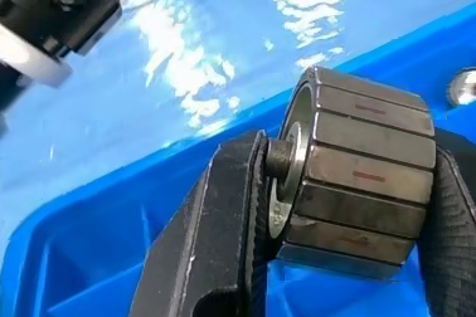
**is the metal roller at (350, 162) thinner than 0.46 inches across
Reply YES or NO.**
NO

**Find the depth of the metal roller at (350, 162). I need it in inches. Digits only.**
3.1

